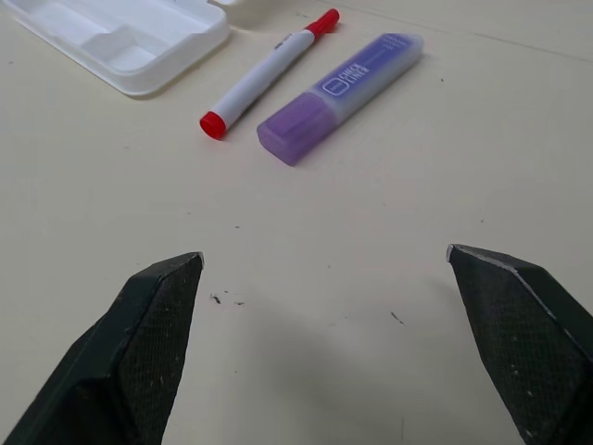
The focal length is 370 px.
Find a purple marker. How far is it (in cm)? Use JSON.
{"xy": [291, 133], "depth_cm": 18.2}
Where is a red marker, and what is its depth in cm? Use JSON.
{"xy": [225, 113], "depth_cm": 19.6}
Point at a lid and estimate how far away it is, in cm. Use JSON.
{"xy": [136, 44], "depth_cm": 24.5}
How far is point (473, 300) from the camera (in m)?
0.090
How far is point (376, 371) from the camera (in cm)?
11.8
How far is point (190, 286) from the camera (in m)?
0.093
